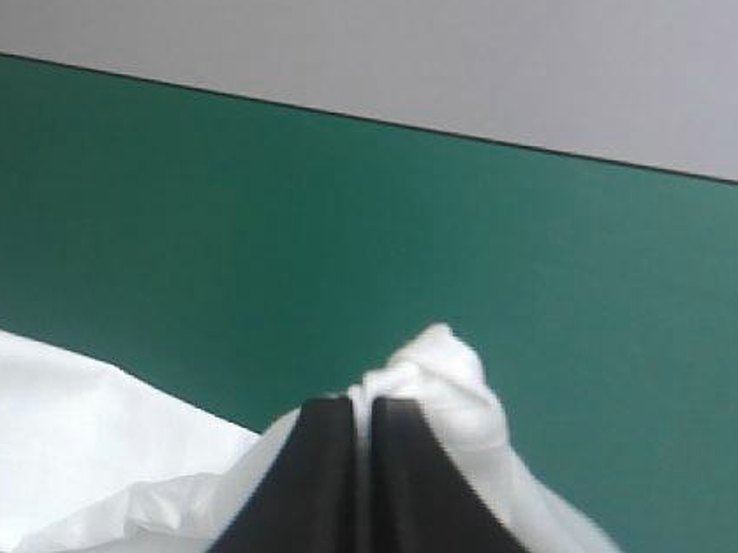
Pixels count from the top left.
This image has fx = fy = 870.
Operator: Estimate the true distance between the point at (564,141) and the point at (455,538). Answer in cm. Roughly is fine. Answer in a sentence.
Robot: The direct distance between the point at (564,141) and the point at (455,538) works out to 32 cm.
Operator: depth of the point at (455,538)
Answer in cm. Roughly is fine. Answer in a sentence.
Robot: Along the camera's viewing axis, the point at (455,538) is 8 cm out.
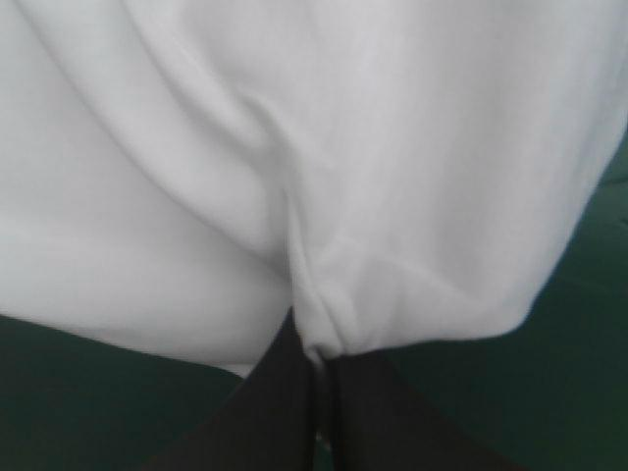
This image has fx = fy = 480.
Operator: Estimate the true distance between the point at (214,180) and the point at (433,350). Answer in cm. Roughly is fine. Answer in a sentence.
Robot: The direct distance between the point at (214,180) and the point at (433,350) works out to 7 cm.
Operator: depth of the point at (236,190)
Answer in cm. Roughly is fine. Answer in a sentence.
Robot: Along the camera's viewing axis, the point at (236,190) is 13 cm out.
